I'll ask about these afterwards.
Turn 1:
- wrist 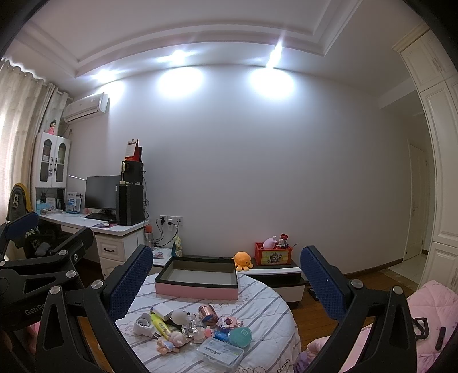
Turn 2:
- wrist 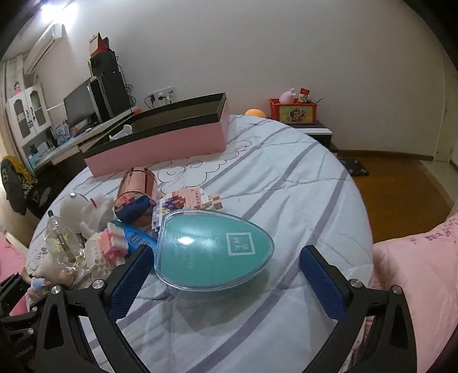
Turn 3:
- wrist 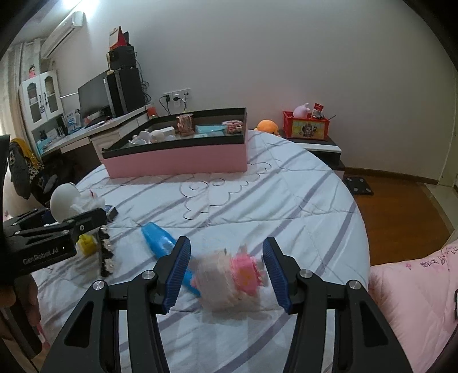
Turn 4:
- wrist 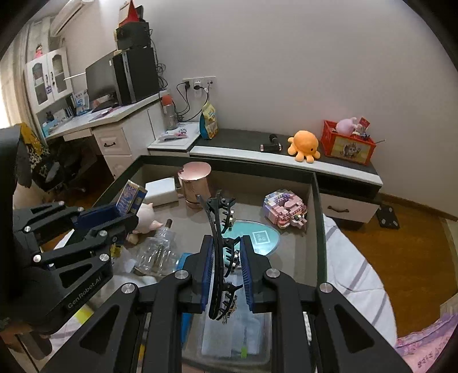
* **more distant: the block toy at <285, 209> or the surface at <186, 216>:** the surface at <186, 216>
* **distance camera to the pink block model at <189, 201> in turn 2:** 0.14 meters
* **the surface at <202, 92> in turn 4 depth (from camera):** 1.04 meters
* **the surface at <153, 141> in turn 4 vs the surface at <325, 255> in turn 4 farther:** the surface at <153, 141> in turn 4
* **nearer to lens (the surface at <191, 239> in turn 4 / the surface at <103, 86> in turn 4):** the surface at <191, 239> in turn 4
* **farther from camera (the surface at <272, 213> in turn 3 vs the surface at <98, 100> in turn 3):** the surface at <98, 100> in turn 3
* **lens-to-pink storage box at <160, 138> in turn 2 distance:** 0.24 meters
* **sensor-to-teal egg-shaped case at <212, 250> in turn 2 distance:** 0.10 meters
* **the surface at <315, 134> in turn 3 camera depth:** 1.10 meters
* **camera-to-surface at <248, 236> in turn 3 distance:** 0.17 meters
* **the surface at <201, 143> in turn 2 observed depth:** 0.25 meters
